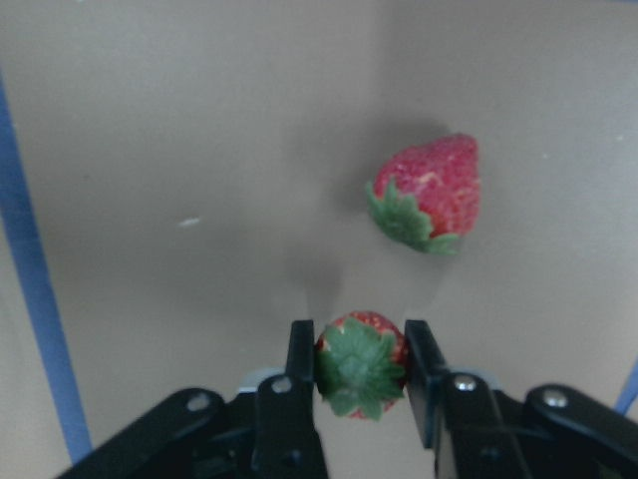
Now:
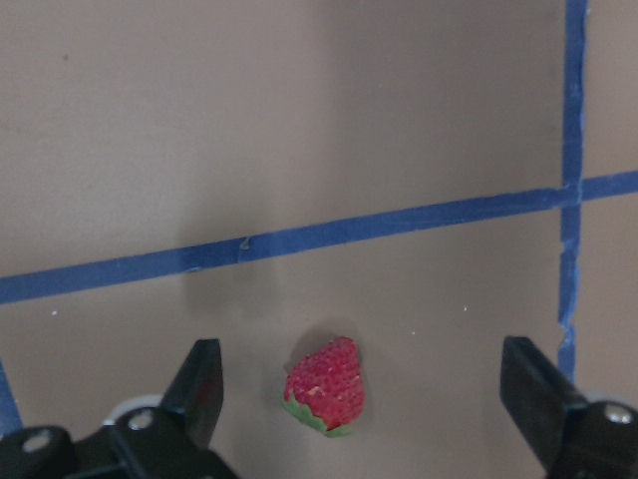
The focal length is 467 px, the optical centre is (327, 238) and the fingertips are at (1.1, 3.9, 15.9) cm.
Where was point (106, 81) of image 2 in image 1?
out of view
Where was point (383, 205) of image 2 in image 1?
out of view
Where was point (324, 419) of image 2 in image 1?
[432, 217]
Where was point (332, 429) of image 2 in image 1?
[436, 236]
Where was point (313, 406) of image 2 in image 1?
[421, 197]
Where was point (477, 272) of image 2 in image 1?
out of view
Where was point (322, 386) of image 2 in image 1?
[440, 174]
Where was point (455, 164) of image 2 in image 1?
out of view
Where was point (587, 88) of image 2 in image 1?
out of view
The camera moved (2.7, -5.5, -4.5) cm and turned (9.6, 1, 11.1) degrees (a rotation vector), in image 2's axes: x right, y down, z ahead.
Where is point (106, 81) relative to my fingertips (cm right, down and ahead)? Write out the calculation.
Same point in image 1: out of view, so can't triangulate
Estimated depth ≈ 15.4 cm
Right of the camera = (x - centre x) * depth / focal length = (106 - 327) * 15.4 / 467 = -7.3 cm
Down from the camera = (y - centre y) * depth / focal length = (81 - 238) * 15.4 / 467 = -5.2 cm
Offset = (right, down, depth) - fingertips = (-7.3, -5.2, 15.4) - (1.1, 3.9, 15.9) = (-8.4, -9.1, -0.5) cm
If I closed now, would that point be between the fingertips? no
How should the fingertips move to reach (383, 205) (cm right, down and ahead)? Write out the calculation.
Same point in image 1: out of view, so can't triangulate
Estimated depth ≈ 18.3 cm
Right of the camera = (x - centre x) * depth / focal length = (383 - 327) * 18.3 / 467 = 2.2 cm
Down from the camera = (y - centre y) * depth / focal length = (205 - 238) * 18.3 / 467 = -1.3 cm
Offset = (right, down, depth) - fingertips = (2.2, -1.3, 18.3) - (1.1, 3.9, 15.9) = (1.1, -5.2, 2.4) cm
If I closed now, would that point be between the fingertips? no
